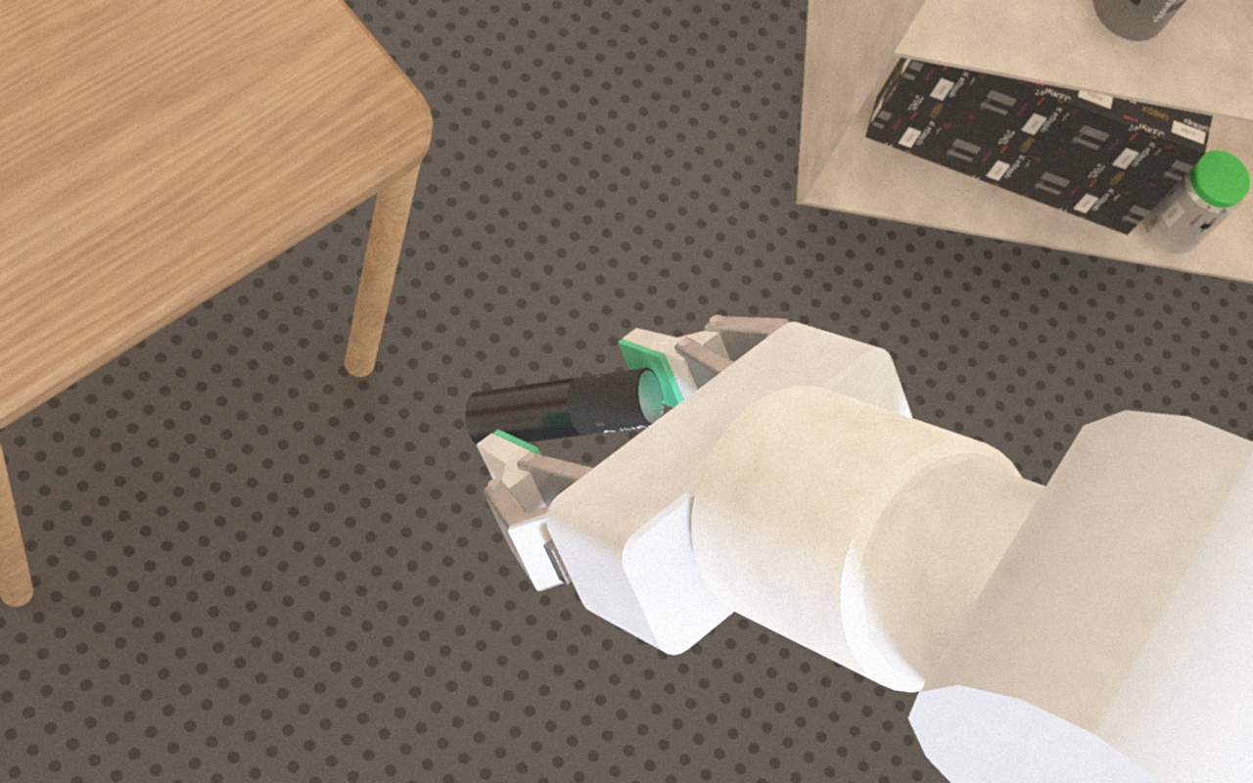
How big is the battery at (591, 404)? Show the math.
Physical span: about 7.3 cm
Edges: (466, 422), (661, 395)
Apparent span = sqrt((661 - 466)^2 + (422 - 395)^2) = 197 px
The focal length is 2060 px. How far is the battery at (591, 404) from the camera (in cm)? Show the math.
Depth = focal length * physical span / apparent span = 2060 * 7.3 / 197 = 76.3 cm
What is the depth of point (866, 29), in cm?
195.3
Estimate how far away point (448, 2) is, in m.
2.142
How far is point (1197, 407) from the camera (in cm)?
214.0
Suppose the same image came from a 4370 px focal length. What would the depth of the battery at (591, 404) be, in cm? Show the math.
Depth = focal length * physical span / apparent span = 4370 * 7.3 / 197 = 161.9 cm
